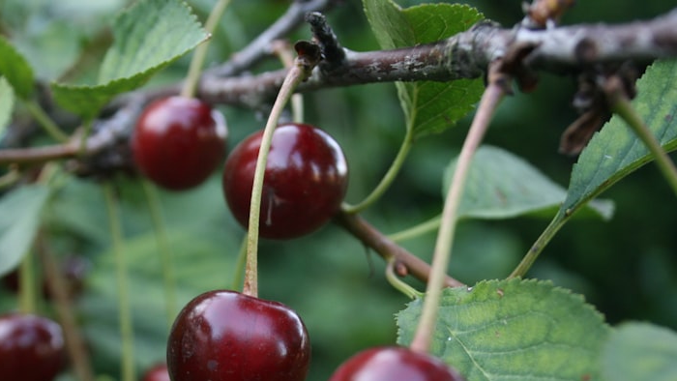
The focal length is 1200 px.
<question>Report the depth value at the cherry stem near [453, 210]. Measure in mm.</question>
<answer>151</answer>
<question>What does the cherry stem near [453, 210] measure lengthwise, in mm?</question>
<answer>37</answer>
